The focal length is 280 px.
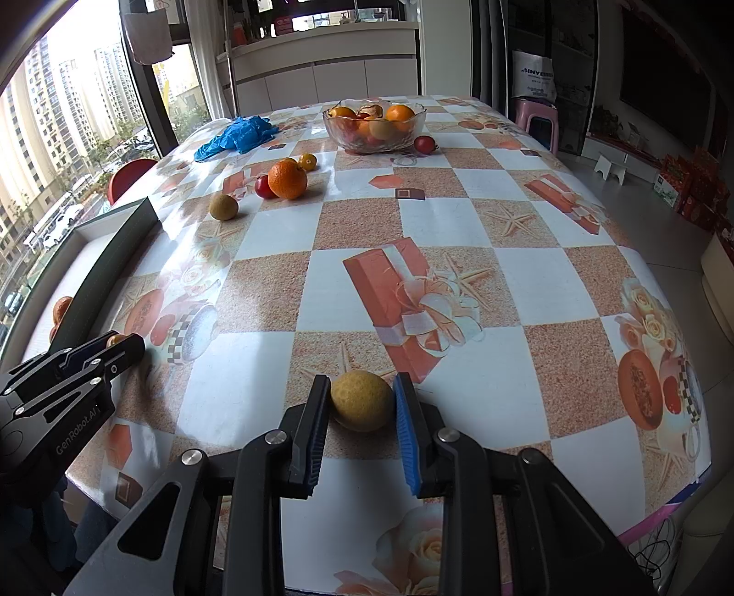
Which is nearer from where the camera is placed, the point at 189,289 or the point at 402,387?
the point at 402,387

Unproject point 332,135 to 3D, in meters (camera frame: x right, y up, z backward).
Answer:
(-0.033, 0.206, -0.281)

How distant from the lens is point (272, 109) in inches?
50.72

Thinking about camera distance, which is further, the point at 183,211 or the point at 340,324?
the point at 183,211

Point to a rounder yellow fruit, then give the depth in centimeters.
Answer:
(361, 400), 10.2 centimeters

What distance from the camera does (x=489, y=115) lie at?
376 millimetres

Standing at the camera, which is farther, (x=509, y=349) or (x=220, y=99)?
(x=220, y=99)

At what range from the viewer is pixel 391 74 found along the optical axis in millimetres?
1122

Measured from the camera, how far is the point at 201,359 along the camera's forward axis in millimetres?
145

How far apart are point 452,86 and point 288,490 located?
5.461ft

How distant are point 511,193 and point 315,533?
0.943 feet

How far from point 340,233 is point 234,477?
0.172 meters

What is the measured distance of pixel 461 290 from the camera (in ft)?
0.517

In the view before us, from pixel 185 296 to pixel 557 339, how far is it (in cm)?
24.6

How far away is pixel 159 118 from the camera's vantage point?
0.856m

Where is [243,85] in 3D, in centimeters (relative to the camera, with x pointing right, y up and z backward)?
(-67.0, 131.1, -111.8)

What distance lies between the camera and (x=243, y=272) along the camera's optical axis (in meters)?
0.186

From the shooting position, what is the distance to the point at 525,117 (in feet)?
3.599
